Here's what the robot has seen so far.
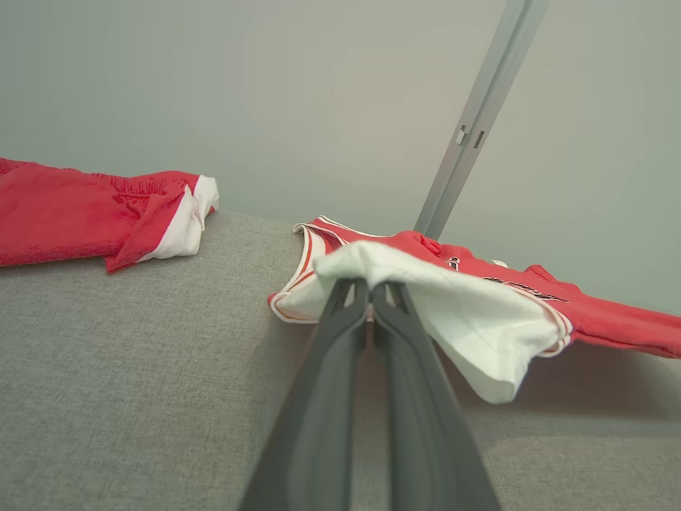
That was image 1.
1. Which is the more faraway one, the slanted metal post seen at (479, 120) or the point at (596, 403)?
The slanted metal post seen at (479, 120)
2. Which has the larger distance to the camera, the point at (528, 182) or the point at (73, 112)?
The point at (528, 182)
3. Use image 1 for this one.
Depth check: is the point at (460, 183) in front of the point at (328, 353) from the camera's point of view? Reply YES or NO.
NO
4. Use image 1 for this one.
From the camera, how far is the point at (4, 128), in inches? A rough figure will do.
23 inches
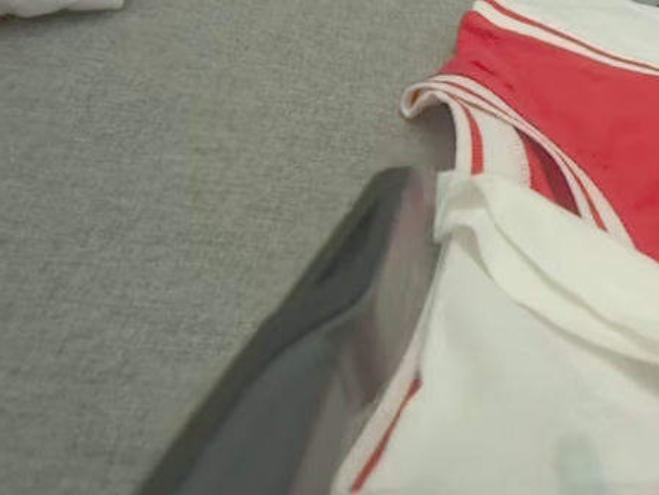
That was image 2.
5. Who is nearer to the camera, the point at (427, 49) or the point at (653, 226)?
The point at (653, 226)
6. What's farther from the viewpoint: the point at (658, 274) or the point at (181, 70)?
The point at (181, 70)
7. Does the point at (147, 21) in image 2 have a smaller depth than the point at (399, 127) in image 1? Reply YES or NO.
YES
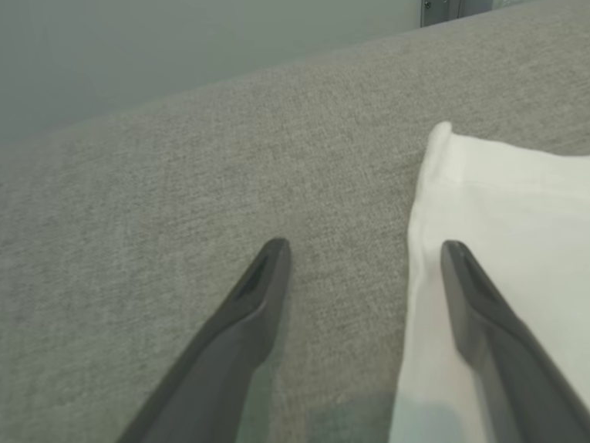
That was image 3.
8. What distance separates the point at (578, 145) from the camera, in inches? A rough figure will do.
4 inches
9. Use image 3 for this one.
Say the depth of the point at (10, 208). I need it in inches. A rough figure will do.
6 inches
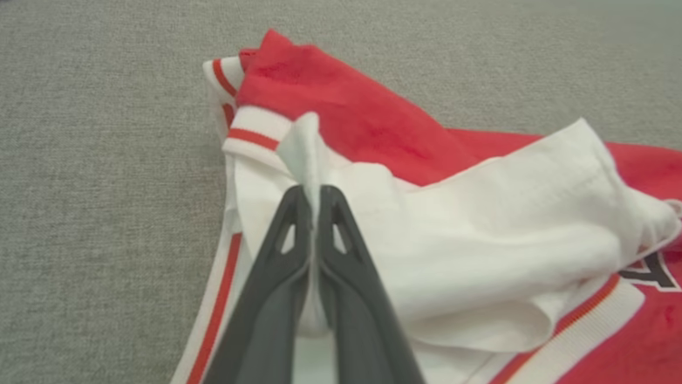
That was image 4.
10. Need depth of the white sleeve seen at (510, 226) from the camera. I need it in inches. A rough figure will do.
5 inches
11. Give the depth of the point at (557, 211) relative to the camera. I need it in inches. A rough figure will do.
5 inches
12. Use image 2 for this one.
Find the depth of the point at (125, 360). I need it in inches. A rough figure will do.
7 inches
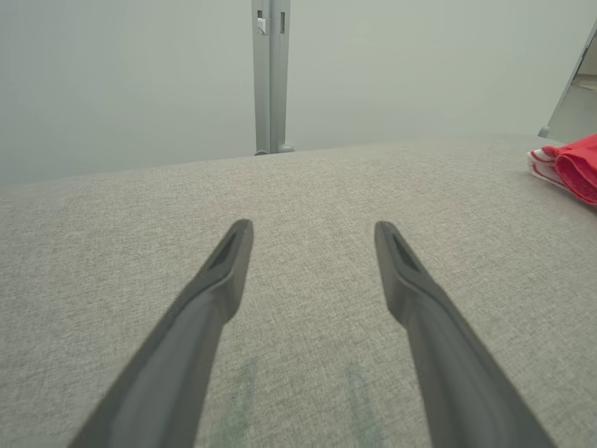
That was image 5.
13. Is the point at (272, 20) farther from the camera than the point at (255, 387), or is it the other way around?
The point at (272, 20)
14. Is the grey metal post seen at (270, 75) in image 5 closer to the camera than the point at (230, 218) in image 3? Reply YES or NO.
NO
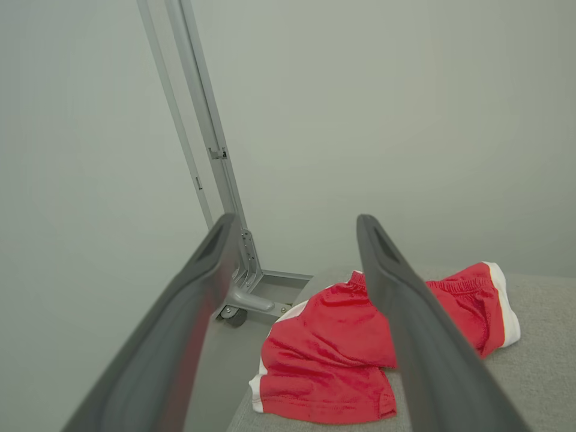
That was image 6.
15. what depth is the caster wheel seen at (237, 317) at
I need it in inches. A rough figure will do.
35 inches
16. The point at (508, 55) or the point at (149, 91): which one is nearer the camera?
The point at (508, 55)
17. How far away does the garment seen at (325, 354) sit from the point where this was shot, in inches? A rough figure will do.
13 inches
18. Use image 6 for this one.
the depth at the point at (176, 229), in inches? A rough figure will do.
28 inches
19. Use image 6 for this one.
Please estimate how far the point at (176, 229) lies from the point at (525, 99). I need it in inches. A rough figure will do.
31 inches
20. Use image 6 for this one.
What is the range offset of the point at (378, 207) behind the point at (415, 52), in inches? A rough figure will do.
7 inches
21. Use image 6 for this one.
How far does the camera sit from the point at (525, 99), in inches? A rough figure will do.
21 inches
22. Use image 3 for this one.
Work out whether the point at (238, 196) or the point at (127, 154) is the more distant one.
The point at (127, 154)
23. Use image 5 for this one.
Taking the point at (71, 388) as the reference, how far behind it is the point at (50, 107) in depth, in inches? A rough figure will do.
14 inches
